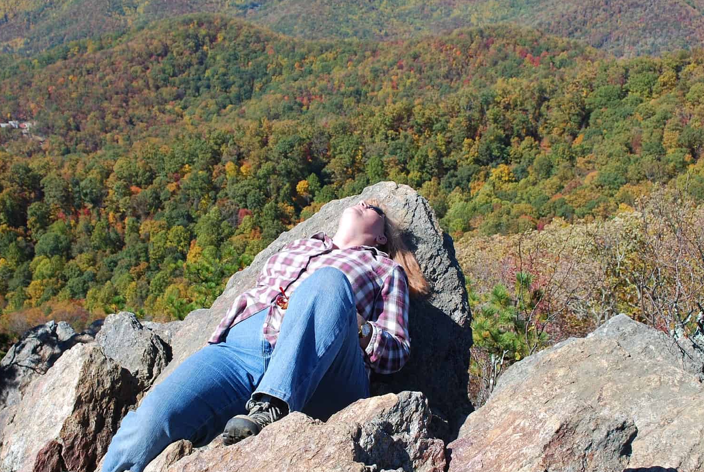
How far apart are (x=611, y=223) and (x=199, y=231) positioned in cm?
3301

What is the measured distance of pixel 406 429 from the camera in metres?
2.05

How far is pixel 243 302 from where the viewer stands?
297 cm

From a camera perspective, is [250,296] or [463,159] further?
[463,159]

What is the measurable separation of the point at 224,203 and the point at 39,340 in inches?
1595

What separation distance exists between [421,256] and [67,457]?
241 cm

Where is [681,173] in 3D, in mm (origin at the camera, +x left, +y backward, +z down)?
(-15924, -26763, -3010)

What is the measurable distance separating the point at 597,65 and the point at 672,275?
55980 millimetres

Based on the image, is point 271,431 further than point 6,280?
No

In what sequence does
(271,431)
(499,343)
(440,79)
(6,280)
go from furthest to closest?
(440,79)
(6,280)
(499,343)
(271,431)

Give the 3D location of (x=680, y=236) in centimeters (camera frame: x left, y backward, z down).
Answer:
(-347, -584, 1)

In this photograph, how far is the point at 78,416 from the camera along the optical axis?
8.60ft

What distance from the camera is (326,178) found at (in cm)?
4852

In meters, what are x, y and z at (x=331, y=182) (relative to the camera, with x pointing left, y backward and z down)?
(1.84, -47.92, -4.68)

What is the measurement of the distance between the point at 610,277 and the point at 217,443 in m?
6.89

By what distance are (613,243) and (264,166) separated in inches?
1543

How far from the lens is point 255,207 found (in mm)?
42996

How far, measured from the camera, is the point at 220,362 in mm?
2584

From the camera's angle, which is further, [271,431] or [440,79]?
[440,79]

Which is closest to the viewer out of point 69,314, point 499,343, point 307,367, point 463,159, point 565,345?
point 307,367

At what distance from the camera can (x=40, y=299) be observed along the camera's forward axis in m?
37.9

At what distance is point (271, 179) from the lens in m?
45.5

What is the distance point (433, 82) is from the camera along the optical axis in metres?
78.2
